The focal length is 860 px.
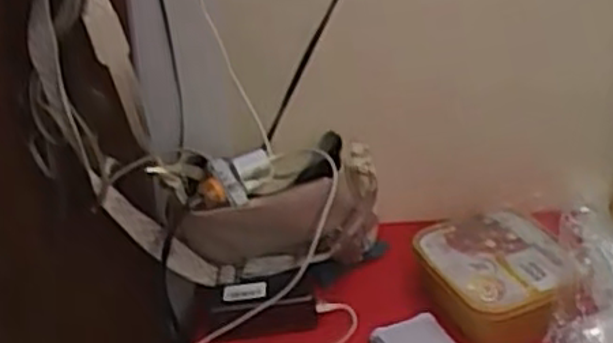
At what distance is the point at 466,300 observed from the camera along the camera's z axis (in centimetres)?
98.8

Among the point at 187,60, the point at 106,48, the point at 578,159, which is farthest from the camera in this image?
the point at 578,159

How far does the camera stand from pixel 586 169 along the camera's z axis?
4.980 feet

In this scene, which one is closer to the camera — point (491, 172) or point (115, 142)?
point (115, 142)

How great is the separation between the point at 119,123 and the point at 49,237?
18.2cm

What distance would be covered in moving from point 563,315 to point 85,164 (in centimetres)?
59.9

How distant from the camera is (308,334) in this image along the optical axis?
3.489 feet

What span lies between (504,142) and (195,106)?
0.62m

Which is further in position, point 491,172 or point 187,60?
point 491,172

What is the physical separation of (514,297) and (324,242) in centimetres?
26.7

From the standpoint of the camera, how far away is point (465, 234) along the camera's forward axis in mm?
1105

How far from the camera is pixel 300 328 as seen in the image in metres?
1.07

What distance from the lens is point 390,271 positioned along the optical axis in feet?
3.98

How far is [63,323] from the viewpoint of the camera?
1.18 metres

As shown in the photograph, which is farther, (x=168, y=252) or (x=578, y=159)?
(x=578, y=159)

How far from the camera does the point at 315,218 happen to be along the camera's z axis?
3.630ft

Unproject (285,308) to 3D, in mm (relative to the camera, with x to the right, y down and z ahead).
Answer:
(-26, 170, 1076)

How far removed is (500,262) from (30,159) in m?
0.60

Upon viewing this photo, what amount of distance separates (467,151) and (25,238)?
820 millimetres

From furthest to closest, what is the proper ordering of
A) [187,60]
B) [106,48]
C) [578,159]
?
1. [578,159]
2. [187,60]
3. [106,48]

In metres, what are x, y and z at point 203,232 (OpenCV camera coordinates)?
(-0.133, 0.078, 1.124)

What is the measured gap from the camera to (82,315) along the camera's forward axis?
46.05 inches

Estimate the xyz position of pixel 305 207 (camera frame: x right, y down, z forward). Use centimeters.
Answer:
(-0.1, 4.6, 109.8)
